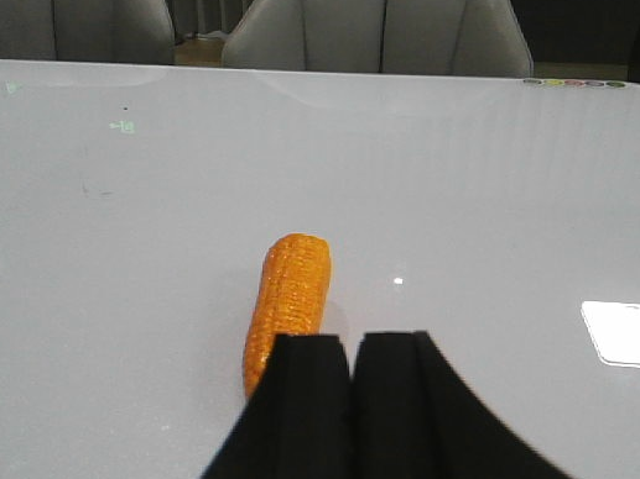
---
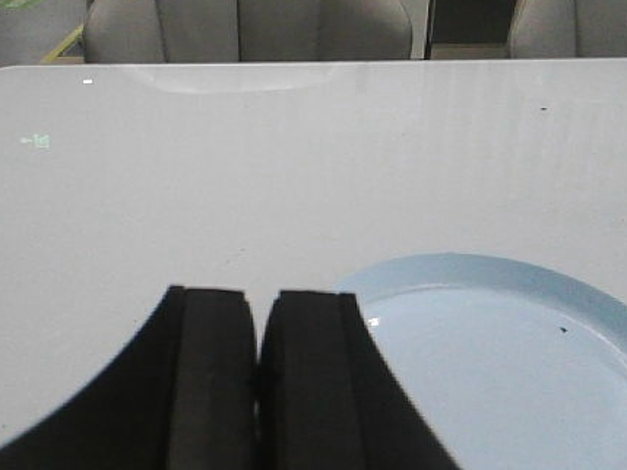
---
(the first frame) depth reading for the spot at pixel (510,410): 334 millimeters.
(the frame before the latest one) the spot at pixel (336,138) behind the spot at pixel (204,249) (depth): 186 millimeters.
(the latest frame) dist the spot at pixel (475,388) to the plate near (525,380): 28 millimeters.
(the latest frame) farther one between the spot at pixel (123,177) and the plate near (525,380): The spot at pixel (123,177).
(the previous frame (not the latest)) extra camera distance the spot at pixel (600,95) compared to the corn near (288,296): 445 millimeters.
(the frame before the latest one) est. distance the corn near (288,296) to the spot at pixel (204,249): 143 millimeters.
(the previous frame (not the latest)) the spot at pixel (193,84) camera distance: 793 millimeters.
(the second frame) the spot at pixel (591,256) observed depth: 495 millimeters.
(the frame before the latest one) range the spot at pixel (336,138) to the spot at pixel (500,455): 587 millimeters.
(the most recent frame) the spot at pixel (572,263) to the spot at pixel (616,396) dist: 128 millimeters.
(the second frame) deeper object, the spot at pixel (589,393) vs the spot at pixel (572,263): The spot at pixel (572,263).
